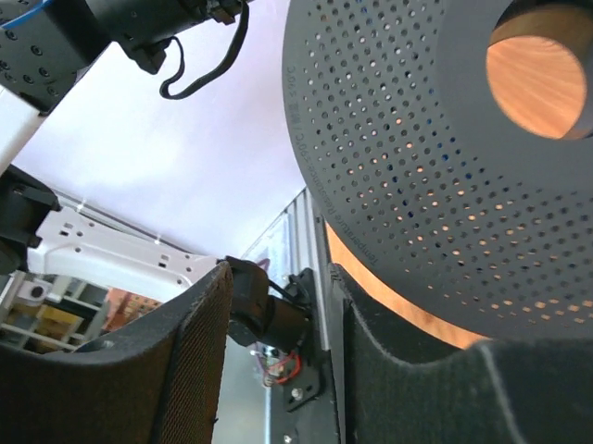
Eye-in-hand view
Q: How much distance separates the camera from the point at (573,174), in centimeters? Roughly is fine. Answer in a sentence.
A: The z-distance from the camera to the point at (573,174) is 13 centimeters.
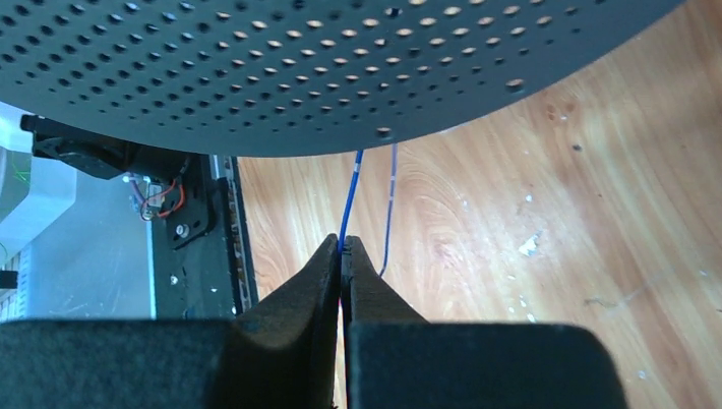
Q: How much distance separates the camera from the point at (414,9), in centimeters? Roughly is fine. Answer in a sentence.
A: The z-distance from the camera to the point at (414,9) is 7 centimeters.
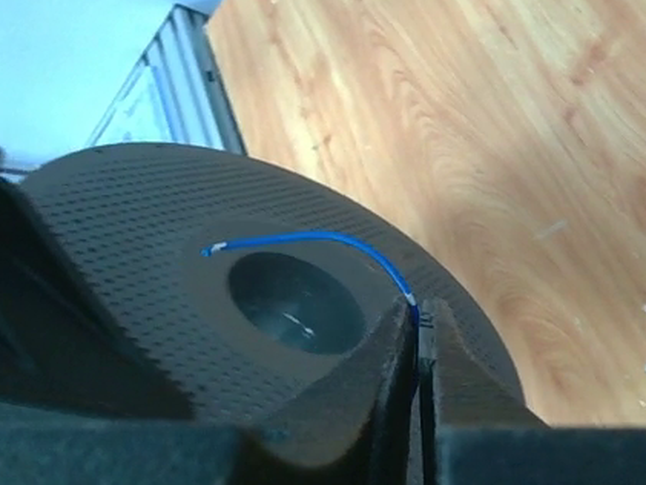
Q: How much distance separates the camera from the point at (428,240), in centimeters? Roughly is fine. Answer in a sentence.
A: The z-distance from the camera to the point at (428,240) is 43 centimeters.
